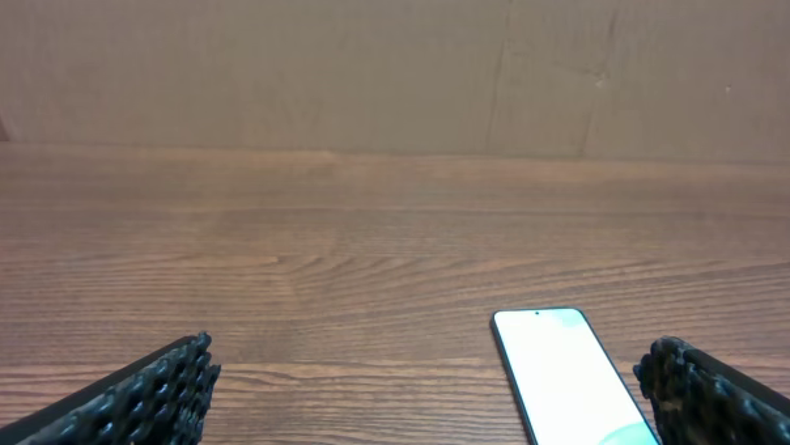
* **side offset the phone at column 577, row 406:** right 10.2 cm
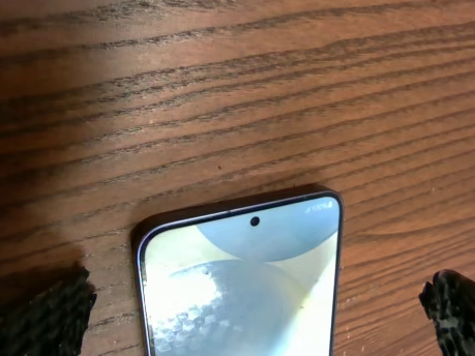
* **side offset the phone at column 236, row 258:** left 0.3 cm
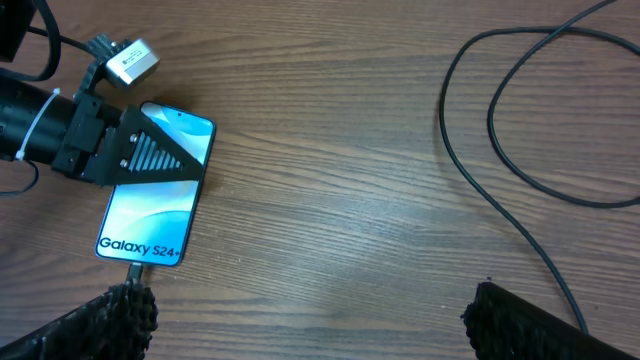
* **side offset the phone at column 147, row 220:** left 16.8 cm
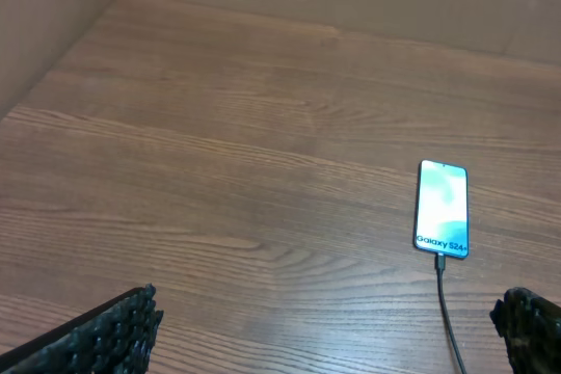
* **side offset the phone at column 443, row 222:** right 18.0 cm
